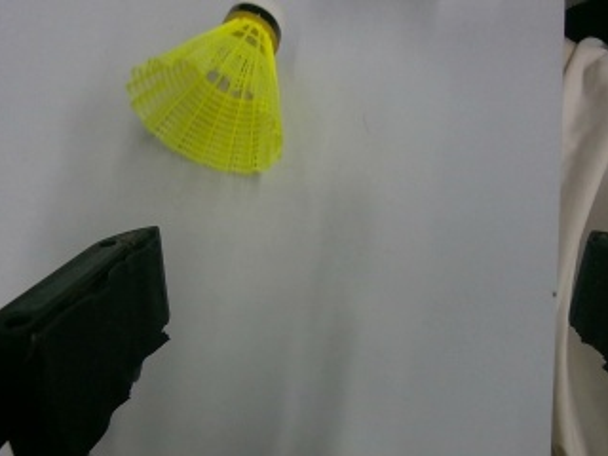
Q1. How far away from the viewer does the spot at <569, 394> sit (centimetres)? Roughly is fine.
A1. 21 cm

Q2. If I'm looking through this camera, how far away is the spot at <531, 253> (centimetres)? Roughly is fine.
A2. 20 cm

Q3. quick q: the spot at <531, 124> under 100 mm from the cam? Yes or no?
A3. no

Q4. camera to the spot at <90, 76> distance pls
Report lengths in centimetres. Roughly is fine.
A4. 21 cm

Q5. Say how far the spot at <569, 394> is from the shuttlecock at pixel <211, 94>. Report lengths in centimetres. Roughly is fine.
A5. 24 cm

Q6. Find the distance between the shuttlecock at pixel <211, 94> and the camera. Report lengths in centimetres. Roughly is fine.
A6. 20 cm

